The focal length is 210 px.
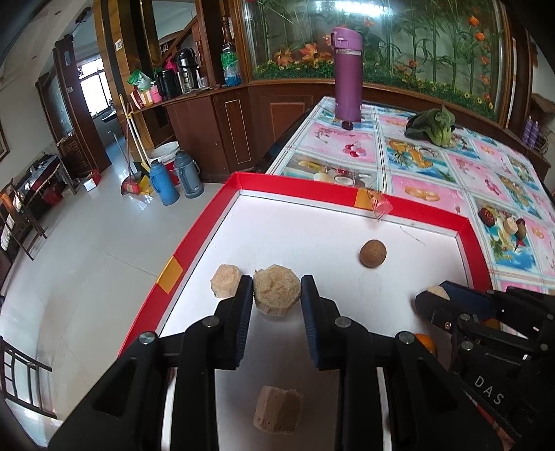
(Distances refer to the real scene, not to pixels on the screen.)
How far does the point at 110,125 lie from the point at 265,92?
3.535 meters

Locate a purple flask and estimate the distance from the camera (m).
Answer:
(348, 75), 0.341 m

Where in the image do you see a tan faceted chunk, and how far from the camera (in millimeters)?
(276, 295), 110 millimeters

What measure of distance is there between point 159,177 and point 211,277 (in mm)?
1456

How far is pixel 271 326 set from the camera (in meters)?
0.133

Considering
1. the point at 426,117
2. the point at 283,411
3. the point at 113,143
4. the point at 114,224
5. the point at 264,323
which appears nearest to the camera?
the point at 283,411

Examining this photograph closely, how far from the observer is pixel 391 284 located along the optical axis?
0.482 ft

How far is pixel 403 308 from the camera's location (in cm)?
13.2

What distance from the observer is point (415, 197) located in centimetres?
22.6

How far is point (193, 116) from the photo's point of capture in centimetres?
121.6

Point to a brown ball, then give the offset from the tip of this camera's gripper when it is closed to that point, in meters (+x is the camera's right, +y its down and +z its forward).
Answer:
(372, 254), offset (0.073, -0.016, 0.017)

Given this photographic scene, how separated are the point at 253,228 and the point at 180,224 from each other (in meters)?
1.296

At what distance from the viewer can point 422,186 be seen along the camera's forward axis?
239 mm

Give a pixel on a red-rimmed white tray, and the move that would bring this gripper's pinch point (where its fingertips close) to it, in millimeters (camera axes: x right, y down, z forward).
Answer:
(409, 208), offset (132, -54, 48)

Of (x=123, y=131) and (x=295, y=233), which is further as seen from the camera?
(x=123, y=131)

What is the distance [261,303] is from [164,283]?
77 mm

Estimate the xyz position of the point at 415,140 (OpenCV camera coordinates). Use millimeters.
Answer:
(287, -181, 341)

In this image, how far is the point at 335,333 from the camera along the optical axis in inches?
2.87

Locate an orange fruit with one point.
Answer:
[425,342]

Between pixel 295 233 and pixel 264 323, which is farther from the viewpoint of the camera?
pixel 295 233

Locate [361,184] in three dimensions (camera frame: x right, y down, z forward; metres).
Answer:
(0.109, -0.056, 0.251)

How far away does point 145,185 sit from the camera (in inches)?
66.47
